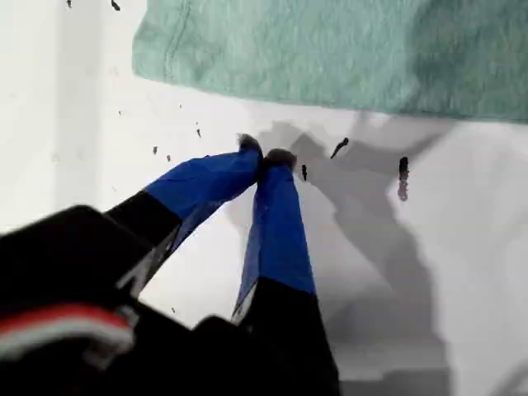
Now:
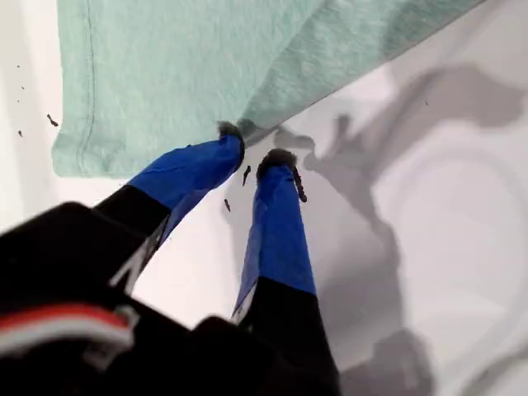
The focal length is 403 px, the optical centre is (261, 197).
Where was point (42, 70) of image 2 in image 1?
out of view
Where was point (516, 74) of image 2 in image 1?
out of view
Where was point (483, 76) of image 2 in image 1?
out of view
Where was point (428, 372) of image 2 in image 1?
out of view
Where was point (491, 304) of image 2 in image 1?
out of view
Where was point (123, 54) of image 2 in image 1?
out of view
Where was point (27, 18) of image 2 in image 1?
out of view
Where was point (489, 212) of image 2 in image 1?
out of view
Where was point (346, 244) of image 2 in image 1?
[422, 268]
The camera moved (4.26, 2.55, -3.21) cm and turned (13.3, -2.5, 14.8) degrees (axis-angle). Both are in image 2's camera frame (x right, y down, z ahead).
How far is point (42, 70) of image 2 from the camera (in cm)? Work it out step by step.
Same point in image 1: out of view, so can't triangulate
Depth ≈ 25.0 cm
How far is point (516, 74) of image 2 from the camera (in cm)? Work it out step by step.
Same point in image 1: out of view, so can't triangulate
Depth ≈ 14.2 cm
